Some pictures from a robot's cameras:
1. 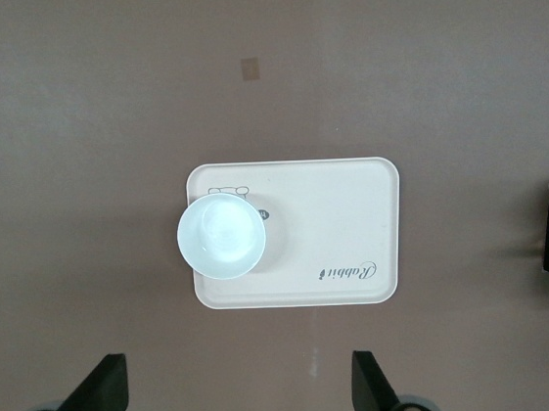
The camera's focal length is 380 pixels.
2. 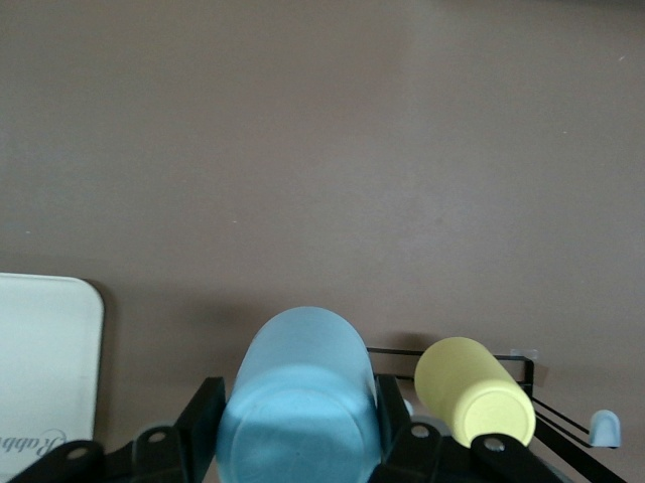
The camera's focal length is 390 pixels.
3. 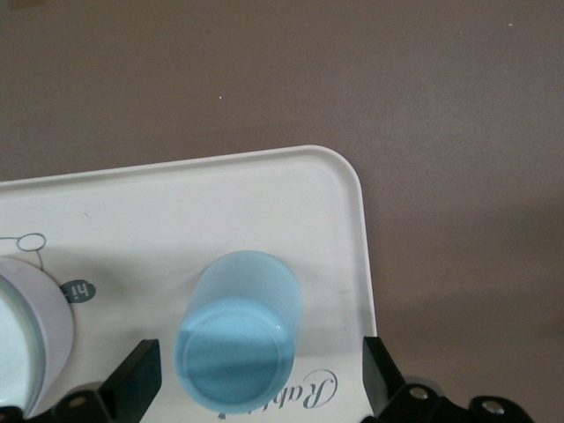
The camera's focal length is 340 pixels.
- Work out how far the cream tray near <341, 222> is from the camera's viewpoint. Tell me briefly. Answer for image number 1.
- Its depth is about 22.2 in.
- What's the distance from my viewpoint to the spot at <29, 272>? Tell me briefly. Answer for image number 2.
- It's about 15.6 in away.
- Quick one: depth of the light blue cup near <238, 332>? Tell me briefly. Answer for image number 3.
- About 5.9 in.
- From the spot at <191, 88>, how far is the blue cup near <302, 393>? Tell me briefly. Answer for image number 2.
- Somewhere around 14.7 in.
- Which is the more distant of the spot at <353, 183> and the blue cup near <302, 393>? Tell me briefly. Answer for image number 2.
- The spot at <353, 183> is the farther one.
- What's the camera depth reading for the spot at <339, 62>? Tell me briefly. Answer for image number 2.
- Somewhere near 16.5 in.
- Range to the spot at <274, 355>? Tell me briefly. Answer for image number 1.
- Its depth is about 23.4 in.
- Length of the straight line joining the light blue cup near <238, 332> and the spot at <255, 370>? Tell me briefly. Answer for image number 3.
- 0.7 in or so.
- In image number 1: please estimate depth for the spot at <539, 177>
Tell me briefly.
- Looks like 22.0 in.
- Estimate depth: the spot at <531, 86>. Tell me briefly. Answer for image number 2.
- The spot at <531, 86> sits about 17.1 in away.
